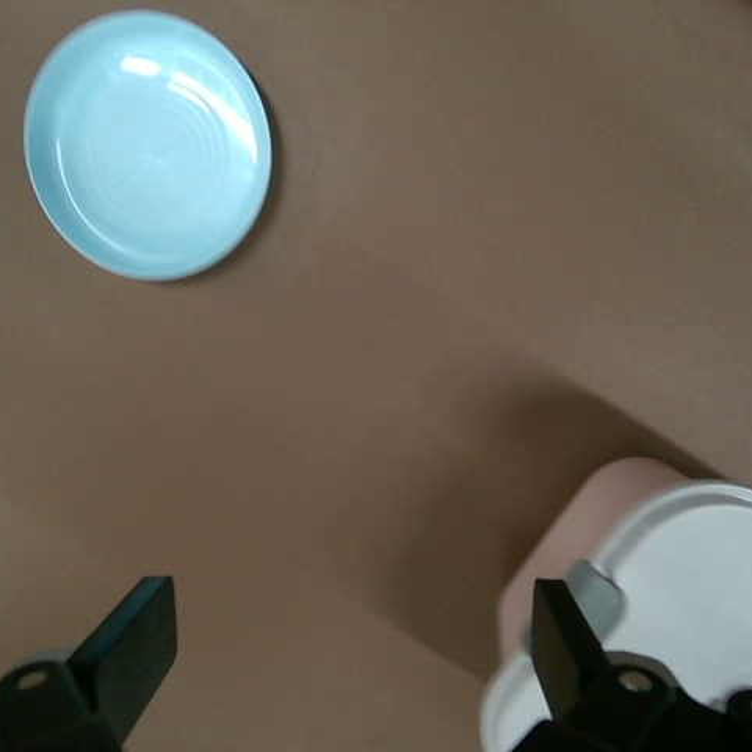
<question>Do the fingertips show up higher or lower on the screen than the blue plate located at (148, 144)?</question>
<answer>lower</answer>
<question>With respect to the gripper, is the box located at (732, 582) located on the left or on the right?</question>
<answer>right</answer>
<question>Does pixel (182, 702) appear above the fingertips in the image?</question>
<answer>no</answer>
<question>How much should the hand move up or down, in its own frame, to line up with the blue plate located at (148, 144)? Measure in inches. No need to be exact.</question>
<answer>up by 8in</answer>
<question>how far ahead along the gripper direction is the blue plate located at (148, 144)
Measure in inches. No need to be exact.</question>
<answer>12in</answer>
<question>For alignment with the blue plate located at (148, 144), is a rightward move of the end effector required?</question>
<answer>no</answer>
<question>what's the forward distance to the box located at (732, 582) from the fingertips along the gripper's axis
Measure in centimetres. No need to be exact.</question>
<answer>17cm</answer>
